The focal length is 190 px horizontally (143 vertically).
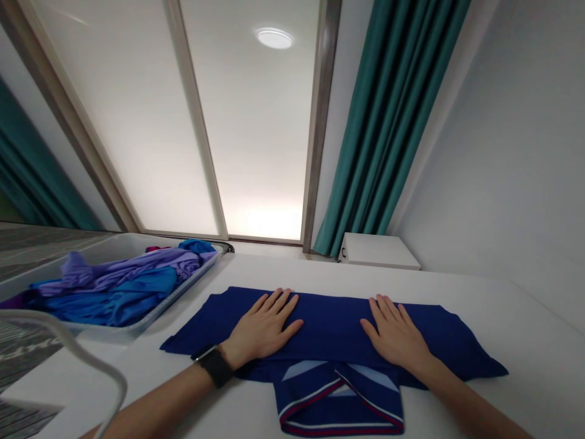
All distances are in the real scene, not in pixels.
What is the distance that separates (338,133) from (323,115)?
172 millimetres

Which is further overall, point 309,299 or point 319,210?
point 319,210

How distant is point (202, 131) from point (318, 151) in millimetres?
809

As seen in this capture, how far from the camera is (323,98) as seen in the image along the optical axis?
1.072 m

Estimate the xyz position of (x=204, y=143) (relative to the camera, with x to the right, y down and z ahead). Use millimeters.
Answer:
(-605, -711, 1480)

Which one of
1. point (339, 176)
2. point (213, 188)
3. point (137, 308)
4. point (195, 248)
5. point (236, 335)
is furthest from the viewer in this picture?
point (213, 188)

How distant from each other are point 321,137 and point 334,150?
152 mm

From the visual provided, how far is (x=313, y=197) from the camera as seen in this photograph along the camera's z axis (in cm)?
144.4

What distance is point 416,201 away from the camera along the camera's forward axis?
4.117 ft

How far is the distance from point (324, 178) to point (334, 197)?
0.625 feet

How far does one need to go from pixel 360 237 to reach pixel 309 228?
1.624 ft

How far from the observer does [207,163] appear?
1.603 m

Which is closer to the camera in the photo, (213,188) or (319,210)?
(319,210)

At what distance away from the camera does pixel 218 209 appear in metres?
1.946

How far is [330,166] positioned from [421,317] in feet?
3.656

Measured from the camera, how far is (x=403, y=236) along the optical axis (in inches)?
55.48

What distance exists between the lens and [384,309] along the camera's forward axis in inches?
15.71

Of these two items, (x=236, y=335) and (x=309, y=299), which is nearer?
(x=236, y=335)

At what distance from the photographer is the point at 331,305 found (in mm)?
426

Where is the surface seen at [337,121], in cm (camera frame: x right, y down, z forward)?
(26.2, -74.0, 108.1)

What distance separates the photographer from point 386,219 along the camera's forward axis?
1.318 m

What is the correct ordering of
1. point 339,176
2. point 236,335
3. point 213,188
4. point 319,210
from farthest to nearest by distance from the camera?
point 213,188
point 319,210
point 339,176
point 236,335

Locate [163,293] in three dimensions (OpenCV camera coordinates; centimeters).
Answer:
(-25.8, 20.2, 43.2)
